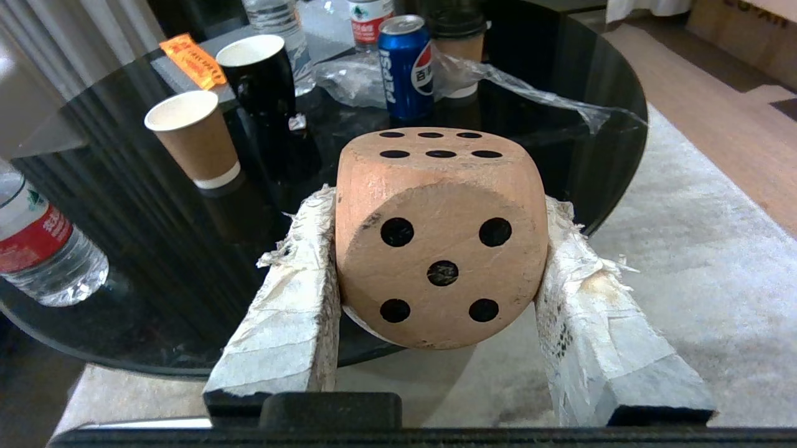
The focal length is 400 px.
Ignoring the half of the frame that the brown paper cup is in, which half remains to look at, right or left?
Right.

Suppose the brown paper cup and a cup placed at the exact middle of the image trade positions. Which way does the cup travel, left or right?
Left.

